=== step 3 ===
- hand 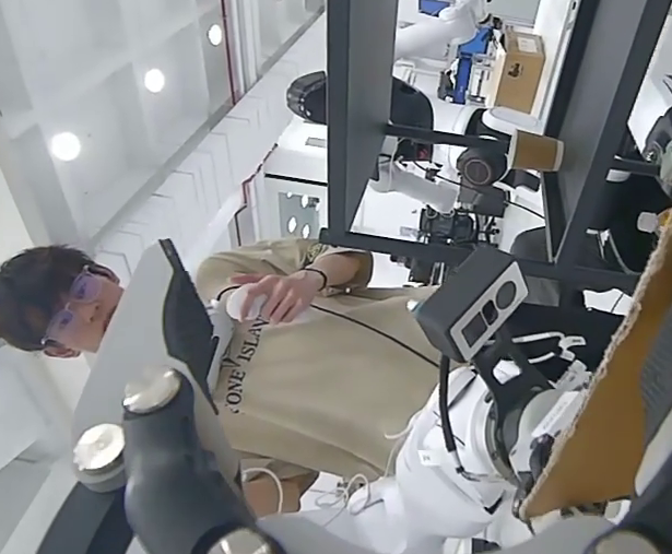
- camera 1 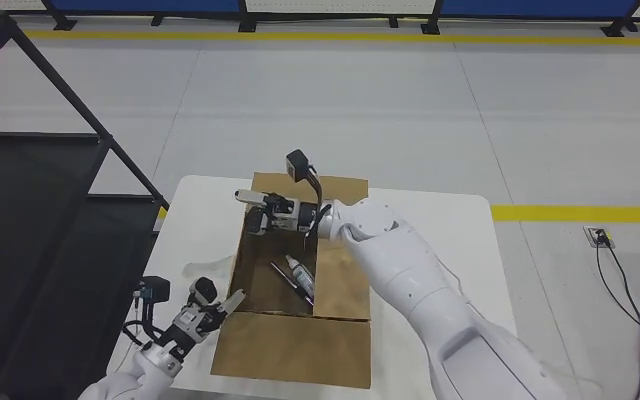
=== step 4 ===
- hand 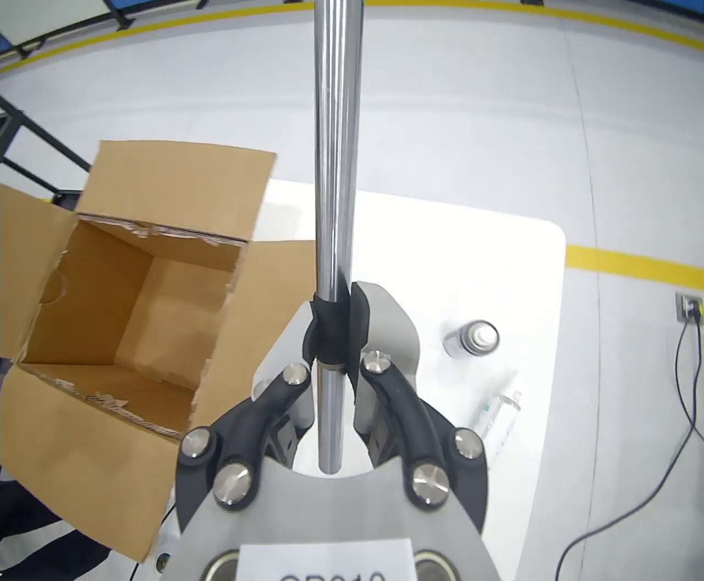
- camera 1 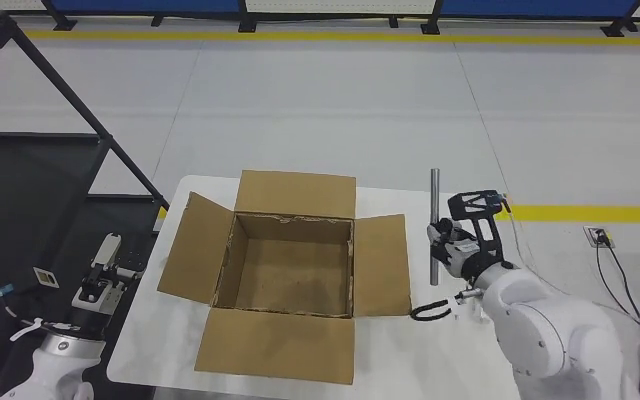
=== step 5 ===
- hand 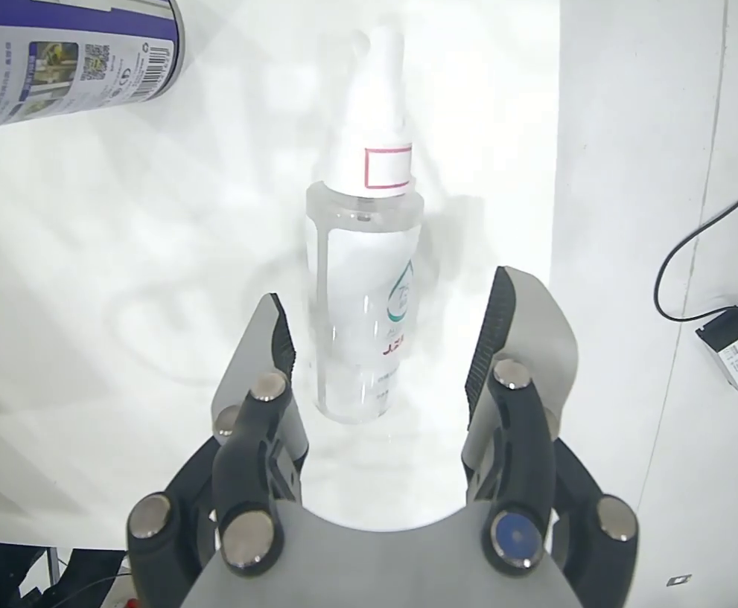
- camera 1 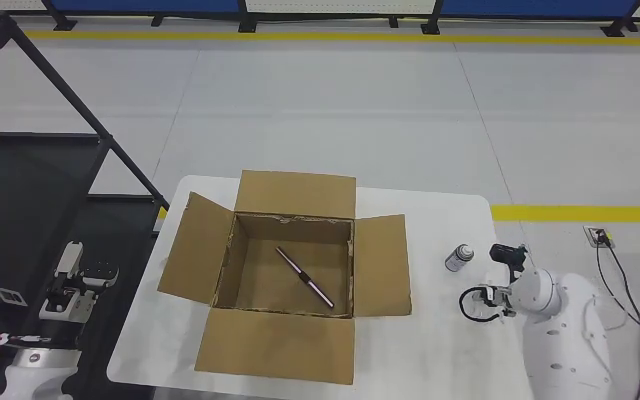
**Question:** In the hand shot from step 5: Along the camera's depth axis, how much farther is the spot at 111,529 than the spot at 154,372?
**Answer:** Around 123 millimetres deeper.

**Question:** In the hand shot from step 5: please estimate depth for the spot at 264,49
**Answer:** Looks like 113 millimetres.

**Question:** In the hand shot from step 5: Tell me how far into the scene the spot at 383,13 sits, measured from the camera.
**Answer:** Somewhere near 104 millimetres.

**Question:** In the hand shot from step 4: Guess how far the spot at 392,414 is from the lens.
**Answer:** Depth: 75 millimetres.

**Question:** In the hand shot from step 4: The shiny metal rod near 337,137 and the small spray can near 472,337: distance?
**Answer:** ~292 millimetres

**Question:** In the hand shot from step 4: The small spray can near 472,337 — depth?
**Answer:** I'd estimate 311 millimetres.

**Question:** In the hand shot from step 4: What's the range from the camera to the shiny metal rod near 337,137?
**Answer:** I'd say 89 millimetres.

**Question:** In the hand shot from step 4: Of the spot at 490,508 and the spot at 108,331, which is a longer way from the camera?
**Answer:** The spot at 108,331 is further.

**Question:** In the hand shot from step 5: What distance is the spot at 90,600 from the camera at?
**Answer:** Around 823 millimetres.

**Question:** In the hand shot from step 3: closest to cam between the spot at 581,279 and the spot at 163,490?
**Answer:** The spot at 163,490 is closer to the camera.

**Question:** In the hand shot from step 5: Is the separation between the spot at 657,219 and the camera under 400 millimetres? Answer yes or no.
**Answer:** No

